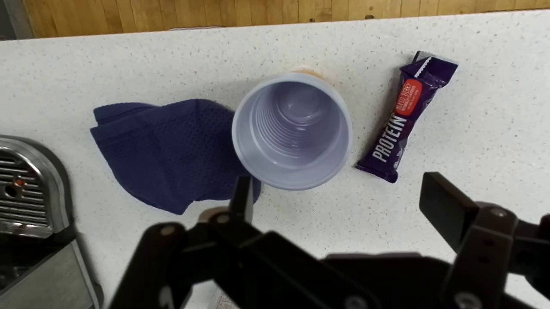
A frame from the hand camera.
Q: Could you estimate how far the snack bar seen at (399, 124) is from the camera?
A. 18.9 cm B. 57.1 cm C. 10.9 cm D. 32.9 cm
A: D
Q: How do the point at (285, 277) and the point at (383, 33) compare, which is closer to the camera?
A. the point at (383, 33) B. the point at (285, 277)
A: B
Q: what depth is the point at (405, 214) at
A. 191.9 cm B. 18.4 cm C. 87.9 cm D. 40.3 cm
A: D
